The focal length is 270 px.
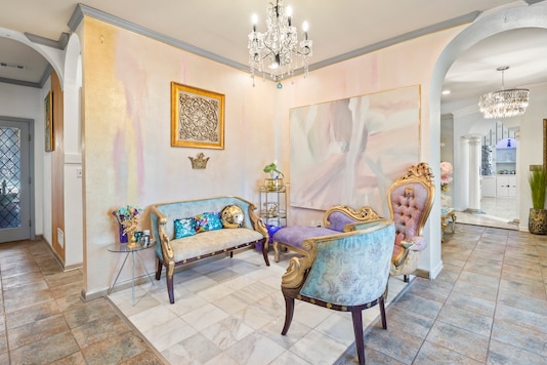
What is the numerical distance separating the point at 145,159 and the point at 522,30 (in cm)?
472

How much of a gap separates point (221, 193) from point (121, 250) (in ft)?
5.13

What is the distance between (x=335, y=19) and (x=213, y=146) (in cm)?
218

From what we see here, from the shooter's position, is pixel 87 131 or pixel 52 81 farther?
pixel 52 81

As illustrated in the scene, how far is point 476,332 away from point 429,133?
202 centimetres

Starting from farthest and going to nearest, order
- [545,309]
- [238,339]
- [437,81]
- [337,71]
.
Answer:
[337,71], [437,81], [545,309], [238,339]

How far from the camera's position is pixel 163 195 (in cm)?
334

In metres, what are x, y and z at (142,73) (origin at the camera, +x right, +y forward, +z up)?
(-1.51, 3.07, 1.27)

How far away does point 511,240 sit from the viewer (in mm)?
4870

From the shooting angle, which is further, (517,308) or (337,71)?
(337,71)

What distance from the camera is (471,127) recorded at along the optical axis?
7014 millimetres

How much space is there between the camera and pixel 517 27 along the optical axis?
2.77 metres

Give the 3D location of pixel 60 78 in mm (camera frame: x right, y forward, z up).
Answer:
(-2772, 3449, 1362)

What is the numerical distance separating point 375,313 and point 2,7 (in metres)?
4.61

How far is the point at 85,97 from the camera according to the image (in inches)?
104

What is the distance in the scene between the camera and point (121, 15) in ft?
9.06

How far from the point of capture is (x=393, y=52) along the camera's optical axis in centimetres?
335

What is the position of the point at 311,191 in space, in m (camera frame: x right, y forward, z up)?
(0.62, 4.34, -0.13)

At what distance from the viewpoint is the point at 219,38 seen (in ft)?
10.8

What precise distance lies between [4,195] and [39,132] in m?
1.22

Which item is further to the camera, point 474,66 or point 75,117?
point 474,66

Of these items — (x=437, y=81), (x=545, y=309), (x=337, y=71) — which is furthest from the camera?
(x=337, y=71)

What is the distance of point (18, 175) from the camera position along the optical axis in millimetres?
4761
